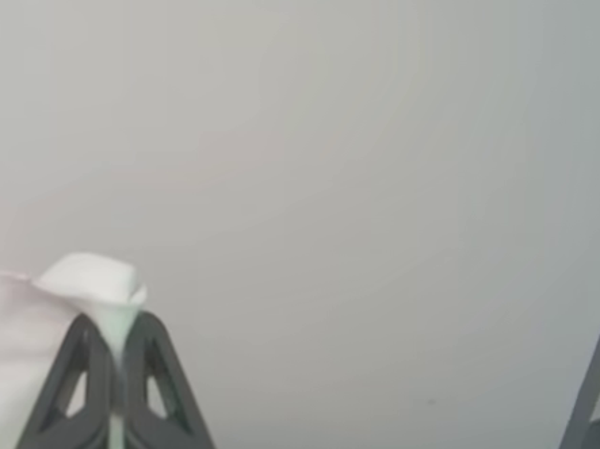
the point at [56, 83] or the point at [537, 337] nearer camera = point at [56, 83]
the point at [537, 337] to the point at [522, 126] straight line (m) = 0.18
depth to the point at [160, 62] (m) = 0.44
